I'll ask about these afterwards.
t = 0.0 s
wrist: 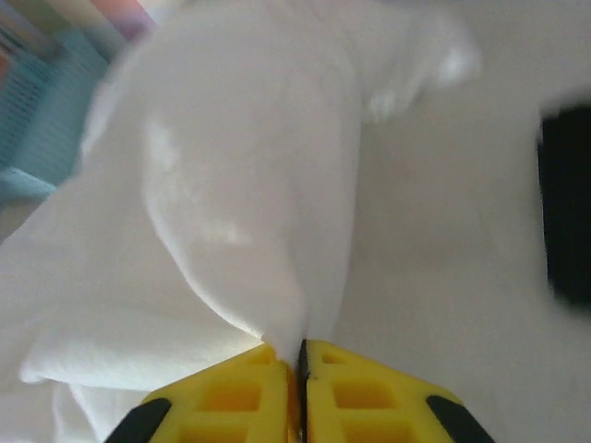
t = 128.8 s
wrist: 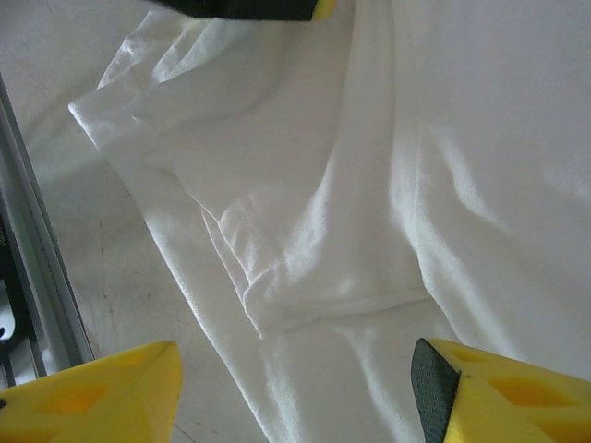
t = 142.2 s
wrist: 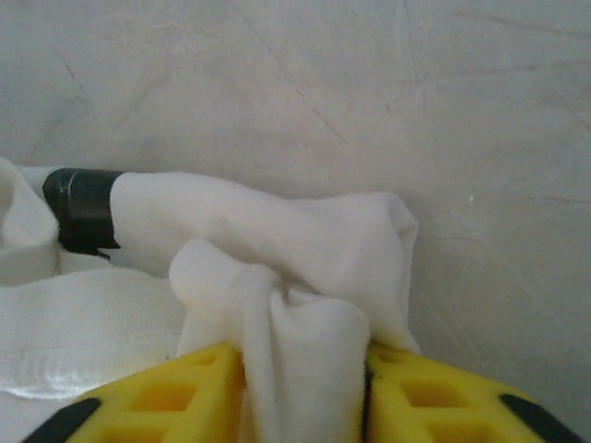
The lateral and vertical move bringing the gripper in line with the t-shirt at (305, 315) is 0.001 meters to the right and 0.024 meters up.
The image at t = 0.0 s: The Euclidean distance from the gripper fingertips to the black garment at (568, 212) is 0.254 meters.
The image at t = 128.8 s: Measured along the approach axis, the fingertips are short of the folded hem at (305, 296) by 0.070 meters.
